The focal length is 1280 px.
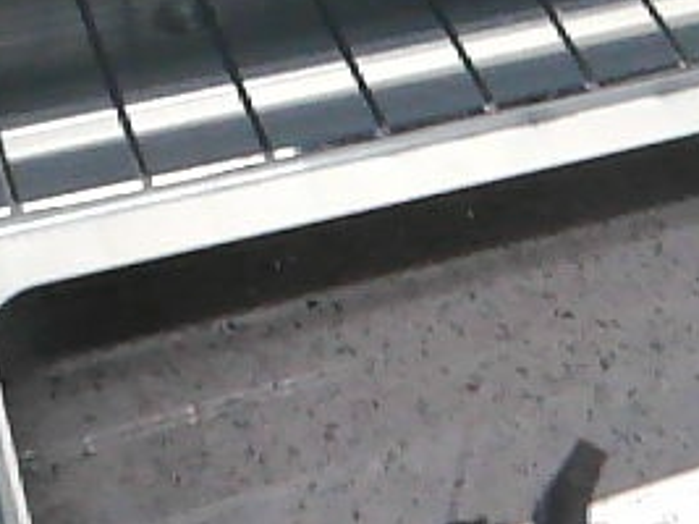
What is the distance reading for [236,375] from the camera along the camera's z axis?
304mm

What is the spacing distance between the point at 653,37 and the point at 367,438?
0.416 ft

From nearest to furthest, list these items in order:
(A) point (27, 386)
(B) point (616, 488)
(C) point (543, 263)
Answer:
(B) point (616, 488), (A) point (27, 386), (C) point (543, 263)

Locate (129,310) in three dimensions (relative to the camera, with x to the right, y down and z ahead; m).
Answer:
(-0.052, 0.012, 0.318)

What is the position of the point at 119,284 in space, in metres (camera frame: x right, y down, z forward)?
(-0.055, 0.006, 0.324)

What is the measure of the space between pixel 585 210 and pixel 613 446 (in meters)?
0.076

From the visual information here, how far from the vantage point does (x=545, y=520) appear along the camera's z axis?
0.397 ft

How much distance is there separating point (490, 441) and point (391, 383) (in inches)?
1.10

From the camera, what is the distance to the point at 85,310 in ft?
1.046

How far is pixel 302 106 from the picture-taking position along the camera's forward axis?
0.307m

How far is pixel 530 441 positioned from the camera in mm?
288

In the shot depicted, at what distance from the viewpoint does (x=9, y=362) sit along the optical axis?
0.309 m

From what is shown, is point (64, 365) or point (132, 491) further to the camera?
point (64, 365)

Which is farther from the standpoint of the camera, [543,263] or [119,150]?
[543,263]

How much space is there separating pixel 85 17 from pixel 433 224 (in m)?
0.109

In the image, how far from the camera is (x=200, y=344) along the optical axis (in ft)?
1.020

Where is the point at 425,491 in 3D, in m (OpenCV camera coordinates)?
(0.016, 0.050, 0.281)

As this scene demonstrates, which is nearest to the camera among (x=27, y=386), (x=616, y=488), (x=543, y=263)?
(x=616, y=488)

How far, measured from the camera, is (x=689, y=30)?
0.326 m

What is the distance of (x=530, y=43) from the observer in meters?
0.327

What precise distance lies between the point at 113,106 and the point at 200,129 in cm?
2.1

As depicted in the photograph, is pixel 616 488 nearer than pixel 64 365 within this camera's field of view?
Yes

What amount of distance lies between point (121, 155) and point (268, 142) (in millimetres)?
32
